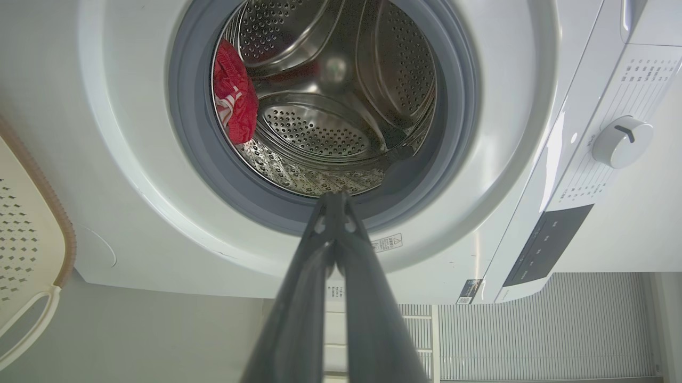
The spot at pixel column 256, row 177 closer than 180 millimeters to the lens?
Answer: No.
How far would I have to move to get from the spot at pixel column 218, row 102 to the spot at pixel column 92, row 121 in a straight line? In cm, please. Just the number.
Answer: 15.0
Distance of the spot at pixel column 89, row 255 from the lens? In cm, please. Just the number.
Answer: 42.2
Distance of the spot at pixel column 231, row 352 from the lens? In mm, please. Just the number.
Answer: 1130
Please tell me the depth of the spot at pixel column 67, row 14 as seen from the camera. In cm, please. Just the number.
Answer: 23.3
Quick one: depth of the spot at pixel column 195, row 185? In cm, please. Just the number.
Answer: 35.8
